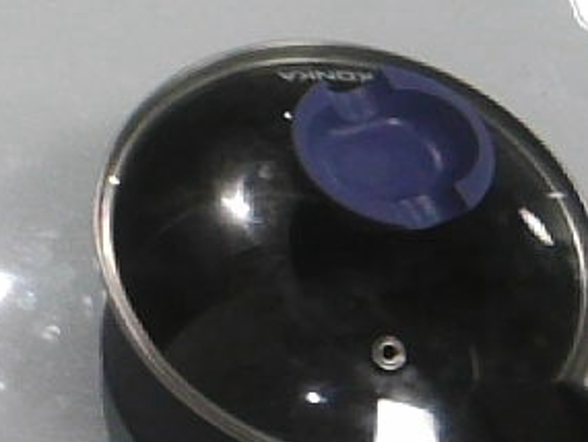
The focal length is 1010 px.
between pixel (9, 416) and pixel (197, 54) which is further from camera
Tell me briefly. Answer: Probably pixel (197, 54).
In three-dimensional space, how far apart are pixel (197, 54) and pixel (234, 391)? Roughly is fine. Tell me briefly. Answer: About 233 mm apart.
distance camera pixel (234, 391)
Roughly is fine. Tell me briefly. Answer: About 310 mm.
